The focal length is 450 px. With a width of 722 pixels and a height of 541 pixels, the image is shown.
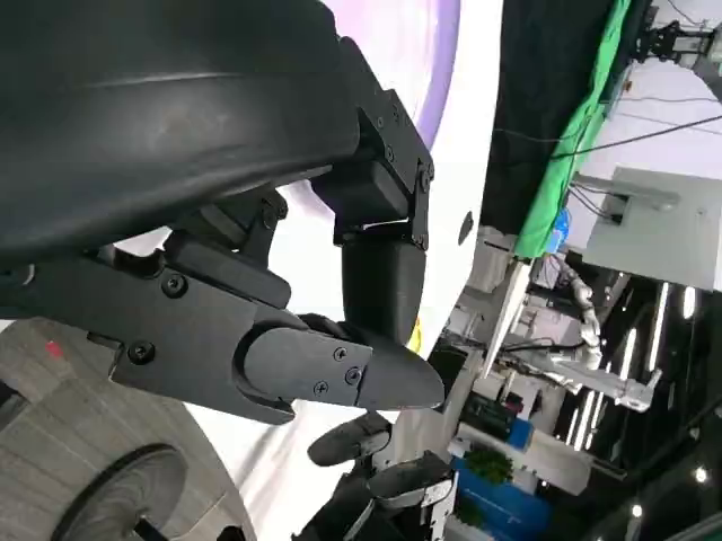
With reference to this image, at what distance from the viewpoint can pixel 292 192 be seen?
26.0 cm
